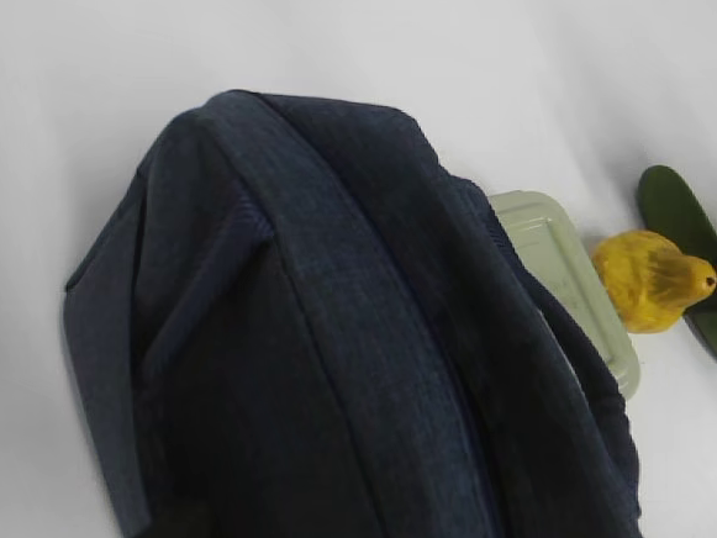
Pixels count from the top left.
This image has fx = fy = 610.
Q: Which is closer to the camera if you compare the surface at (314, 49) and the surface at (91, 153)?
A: The surface at (91, 153)
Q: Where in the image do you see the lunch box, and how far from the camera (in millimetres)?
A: (557, 257), 380 millimetres
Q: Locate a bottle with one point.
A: Not visible
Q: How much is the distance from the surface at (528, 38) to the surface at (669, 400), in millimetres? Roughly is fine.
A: 301 millimetres
